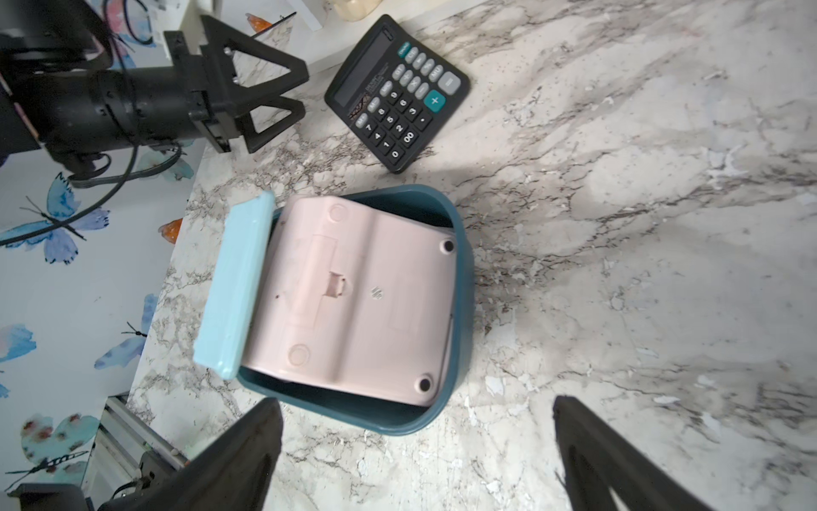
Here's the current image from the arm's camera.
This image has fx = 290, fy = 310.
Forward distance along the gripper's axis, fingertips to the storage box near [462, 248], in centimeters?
10.7 centimeters forward.
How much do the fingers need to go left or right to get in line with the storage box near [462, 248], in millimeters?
Something like 32 millimeters right.
